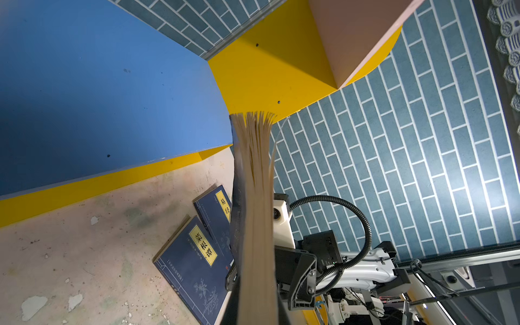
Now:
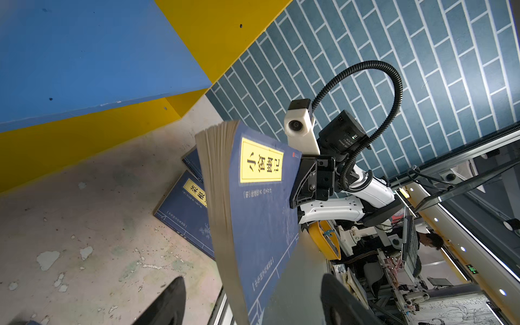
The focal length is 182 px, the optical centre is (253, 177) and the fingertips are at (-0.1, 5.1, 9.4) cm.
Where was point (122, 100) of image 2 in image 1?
[166, 156]
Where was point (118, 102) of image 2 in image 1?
[162, 158]
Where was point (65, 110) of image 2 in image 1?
[118, 167]
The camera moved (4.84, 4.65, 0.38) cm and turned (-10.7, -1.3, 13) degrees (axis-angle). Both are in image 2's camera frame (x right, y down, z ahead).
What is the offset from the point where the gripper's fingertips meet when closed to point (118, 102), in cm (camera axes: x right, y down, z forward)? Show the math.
Match in image 1: (162, 158)
Lens distortion: small, but non-square pixels can throw off triangulation
Estimated depth ≈ 22.4 cm
Right of the camera ≈ -16.5 cm
Down from the camera ≈ -8.6 cm
From the fingertips = (right, down, depth) - fingertips = (-16.5, -8.6, 22.4) - (-0.1, 5.1, 9.4) = (-16.4, -13.7, 13.0) cm
Between the fingers? no
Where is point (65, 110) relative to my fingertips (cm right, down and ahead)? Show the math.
Match in image 1: (118, 167)
Lens distortion: small
With the camera's turn undone = (118, 167) rotated by (10.7, 1.3, -13) degrees = (120, 163)
Shift in x = 120 - 65 = 55 px
Pixels from centre = 120 - 253 = -133 px
Depth = (focal length · move right - pixels from centre · move ahead) / shift = (182 · 4.84 - (-133) · 0.38) / 55 = (880.88 - (-50.54)) / 55 = 931.42 / 55 = 16.9 cm
Right of the camera ≈ -17.3 cm
Down from the camera ≈ -5.9 cm
From the fingertips = (right, down, depth) - fingertips = (-17.3, -5.9, 16.9) - (-0.1, 5.1, 9.4) = (-17.2, -11.0, 7.5) cm
Between the fingers? no
